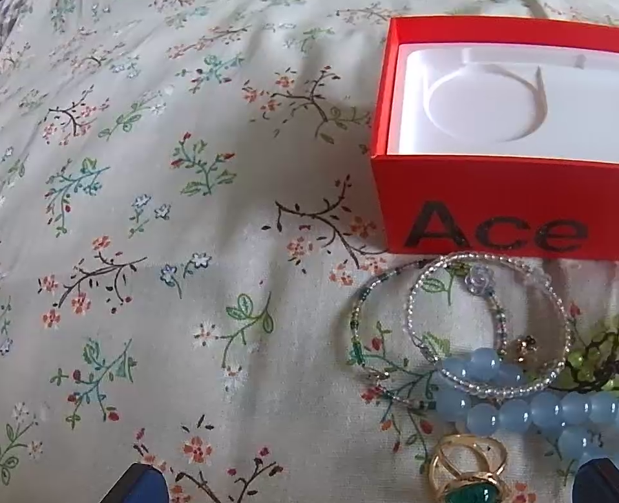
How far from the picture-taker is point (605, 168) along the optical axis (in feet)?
0.422

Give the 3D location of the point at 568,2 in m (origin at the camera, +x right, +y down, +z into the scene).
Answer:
(0.186, -0.200, 0.288)

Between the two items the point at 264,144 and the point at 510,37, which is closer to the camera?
the point at 510,37

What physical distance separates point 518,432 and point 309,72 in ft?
0.732

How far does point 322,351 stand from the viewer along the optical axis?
0.177m

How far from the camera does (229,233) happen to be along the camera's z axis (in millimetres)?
212

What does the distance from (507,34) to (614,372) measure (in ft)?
0.503

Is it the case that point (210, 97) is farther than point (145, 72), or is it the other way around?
point (145, 72)

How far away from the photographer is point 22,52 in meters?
0.483

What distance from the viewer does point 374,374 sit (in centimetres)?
16.7

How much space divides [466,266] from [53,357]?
18.9 centimetres

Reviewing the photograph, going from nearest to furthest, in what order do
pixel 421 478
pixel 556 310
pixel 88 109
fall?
pixel 421 478 < pixel 556 310 < pixel 88 109

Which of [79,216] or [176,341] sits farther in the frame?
[79,216]

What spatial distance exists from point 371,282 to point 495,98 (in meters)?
0.097

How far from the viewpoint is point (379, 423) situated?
6.19 inches

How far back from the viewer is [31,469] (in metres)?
0.167

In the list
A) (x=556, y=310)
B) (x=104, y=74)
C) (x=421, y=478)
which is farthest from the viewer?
(x=104, y=74)

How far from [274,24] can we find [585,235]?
0.852 ft

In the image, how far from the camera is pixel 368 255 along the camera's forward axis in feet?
0.642

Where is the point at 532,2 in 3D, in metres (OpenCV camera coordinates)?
(0.154, -0.191, 0.288)

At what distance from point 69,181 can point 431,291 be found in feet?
0.720

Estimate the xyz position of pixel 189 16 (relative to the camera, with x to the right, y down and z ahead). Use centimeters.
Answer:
(-10.9, -20.7, 37.1)

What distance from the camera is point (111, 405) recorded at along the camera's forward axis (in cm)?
17.7
